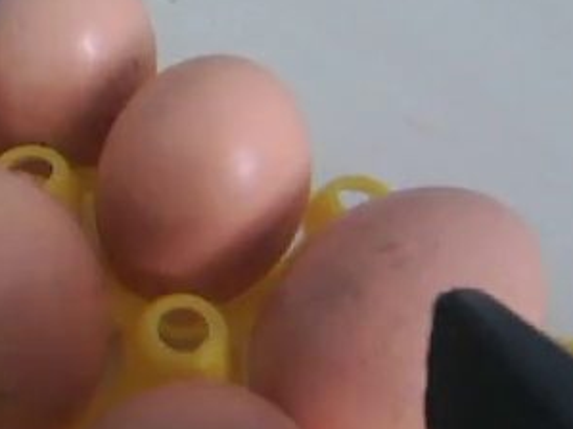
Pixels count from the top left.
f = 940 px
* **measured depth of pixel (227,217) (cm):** 17
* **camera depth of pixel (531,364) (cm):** 10
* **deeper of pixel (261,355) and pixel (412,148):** pixel (412,148)
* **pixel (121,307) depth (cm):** 18
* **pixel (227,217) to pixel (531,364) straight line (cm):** 8
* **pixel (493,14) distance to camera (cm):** 30
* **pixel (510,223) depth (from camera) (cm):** 17
